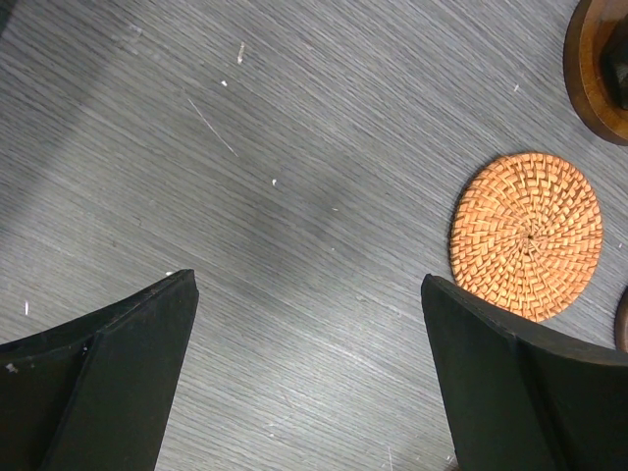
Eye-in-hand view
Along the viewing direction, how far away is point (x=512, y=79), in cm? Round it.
23 centimeters.
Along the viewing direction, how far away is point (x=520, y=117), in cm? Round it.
23 centimeters.
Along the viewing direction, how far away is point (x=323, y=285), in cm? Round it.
22 centimeters.
